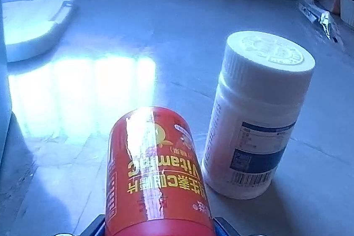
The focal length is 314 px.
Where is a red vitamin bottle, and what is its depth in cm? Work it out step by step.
Pixel: (158, 192)
Endpoints: (105, 211), (208, 205)
Span in pixels = sqrt((208 - 105)**2 + (211 - 205)**2) = 103 px
True span ~ 4.2 cm
Distance from the camera = focal length * true span / span in pixels = 314 * 4.2 / 103 = 12.8 cm
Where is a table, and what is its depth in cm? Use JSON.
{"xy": [335, 192], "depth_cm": 20.0}
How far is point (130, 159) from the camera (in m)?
0.138
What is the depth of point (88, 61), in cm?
31.3
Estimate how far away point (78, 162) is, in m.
0.206
